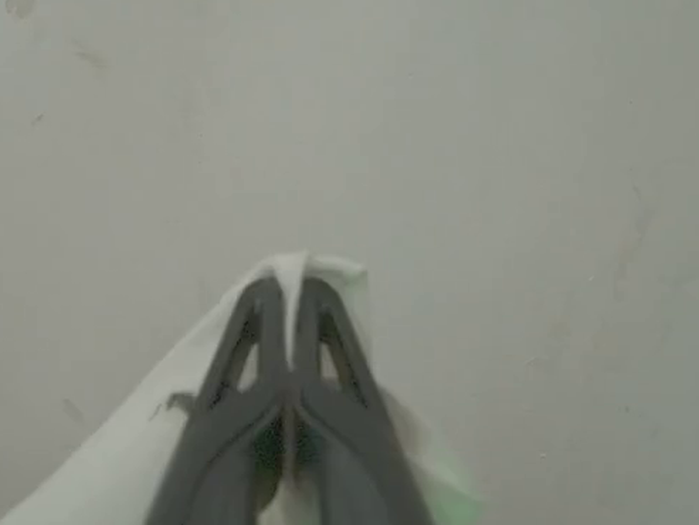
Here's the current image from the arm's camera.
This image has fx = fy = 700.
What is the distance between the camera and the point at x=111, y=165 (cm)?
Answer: 37.8
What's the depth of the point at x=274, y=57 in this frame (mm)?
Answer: 358
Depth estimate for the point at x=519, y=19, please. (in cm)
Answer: 34.5
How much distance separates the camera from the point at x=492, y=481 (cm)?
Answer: 41.9
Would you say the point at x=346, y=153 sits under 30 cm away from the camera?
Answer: No
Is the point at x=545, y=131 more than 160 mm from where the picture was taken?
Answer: Yes
